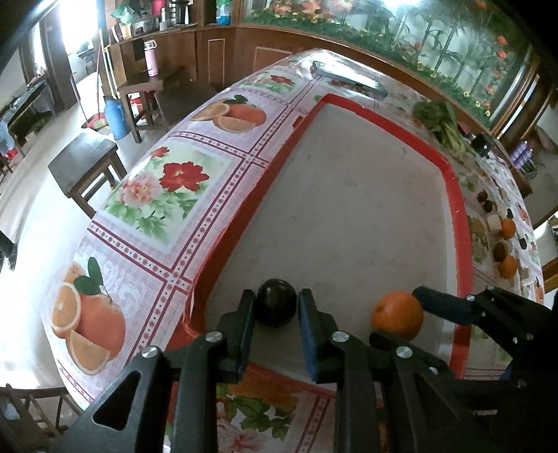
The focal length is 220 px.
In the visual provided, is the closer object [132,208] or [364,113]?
[132,208]

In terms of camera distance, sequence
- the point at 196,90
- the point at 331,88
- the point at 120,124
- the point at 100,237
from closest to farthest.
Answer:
the point at 100,237, the point at 331,88, the point at 196,90, the point at 120,124

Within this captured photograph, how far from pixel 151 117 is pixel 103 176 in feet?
2.071

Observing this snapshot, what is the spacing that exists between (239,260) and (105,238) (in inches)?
4.20

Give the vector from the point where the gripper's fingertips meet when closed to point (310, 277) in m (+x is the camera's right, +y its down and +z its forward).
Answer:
(0.024, -0.009, 0.013)

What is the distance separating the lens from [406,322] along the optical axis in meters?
0.106

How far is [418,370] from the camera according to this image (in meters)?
0.053

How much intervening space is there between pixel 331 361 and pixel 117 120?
1.716 m

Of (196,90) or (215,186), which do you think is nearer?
(215,186)

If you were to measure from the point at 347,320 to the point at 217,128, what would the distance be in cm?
20.9

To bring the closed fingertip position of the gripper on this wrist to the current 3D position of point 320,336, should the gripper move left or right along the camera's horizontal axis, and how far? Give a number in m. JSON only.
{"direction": "right", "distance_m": 0.018}

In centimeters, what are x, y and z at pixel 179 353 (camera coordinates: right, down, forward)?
(-4.0, 4.6, 7.3)

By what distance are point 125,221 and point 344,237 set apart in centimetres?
17.2

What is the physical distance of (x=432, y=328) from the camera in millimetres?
137

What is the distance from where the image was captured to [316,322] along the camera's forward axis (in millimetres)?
89

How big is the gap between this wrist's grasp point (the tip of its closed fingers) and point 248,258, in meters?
0.031

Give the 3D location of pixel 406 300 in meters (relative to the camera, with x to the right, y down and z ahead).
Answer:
(0.083, 0.038, 0.114)

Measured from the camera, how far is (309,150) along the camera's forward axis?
7.98 inches

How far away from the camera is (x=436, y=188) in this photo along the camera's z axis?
0.722 ft

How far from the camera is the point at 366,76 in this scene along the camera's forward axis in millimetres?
366

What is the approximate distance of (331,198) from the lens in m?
0.178

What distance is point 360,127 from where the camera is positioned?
24.0 centimetres

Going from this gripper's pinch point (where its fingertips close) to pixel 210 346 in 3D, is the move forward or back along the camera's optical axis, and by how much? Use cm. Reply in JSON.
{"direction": "back", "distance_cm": 6.0}

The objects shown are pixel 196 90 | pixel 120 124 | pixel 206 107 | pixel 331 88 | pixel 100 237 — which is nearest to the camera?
pixel 100 237

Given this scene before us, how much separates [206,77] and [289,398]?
1.546 metres

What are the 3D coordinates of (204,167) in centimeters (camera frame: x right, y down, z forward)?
(-6.1, -6.2, 16.9)

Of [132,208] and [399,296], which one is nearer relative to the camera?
[399,296]
